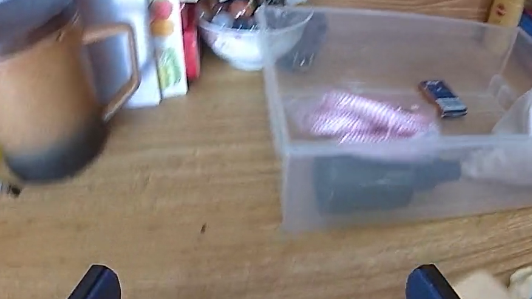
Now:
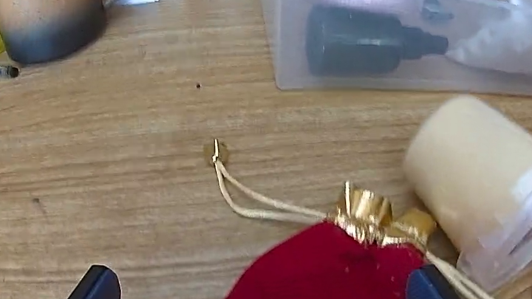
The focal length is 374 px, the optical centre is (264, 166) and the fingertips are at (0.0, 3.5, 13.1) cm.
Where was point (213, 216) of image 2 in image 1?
out of view
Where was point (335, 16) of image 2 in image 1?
[344, 163]
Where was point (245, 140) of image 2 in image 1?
[252, 296]
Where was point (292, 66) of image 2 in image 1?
[299, 211]
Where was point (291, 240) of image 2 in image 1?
out of view
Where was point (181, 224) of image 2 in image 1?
out of view
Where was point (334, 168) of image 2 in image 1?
out of view
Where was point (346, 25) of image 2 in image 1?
[356, 170]
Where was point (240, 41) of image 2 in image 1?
[246, 164]
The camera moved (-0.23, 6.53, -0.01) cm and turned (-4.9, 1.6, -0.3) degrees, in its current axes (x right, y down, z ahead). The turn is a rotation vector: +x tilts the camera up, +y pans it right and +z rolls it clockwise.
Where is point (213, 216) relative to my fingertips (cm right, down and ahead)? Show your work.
Match in image 1: out of view, so can't triangulate
Depth by eye ≈ 16.2 cm
Right of the camera = (x - centre x) · depth / focal length = (213 - 264) · 16.2 / 374 = -2.2 cm
Down from the camera = (y - centre y) · depth / focal length = (216 - 166) · 16.2 / 374 = 2.2 cm
Offset = (right, down, depth) - fingertips = (-2.2, 2.2, 16.2) - (0.0, 3.5, 13.1) = (-2.2, -1.3, 3.1) cm
Between the fingers? no
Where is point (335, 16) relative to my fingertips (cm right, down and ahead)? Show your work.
Match in image 1: (344, 163)
Lens distortion: too large to triangulate
Depth by eye ≈ 17.9 cm
Right of the camera ≈ 3.7 cm
Down from the camera ≈ -7.7 cm
Offset = (right, down, depth) - fingertips = (3.7, -7.7, 17.9) - (0.0, 3.5, 13.1) = (3.7, -11.2, 4.8) cm
Between the fingers? no
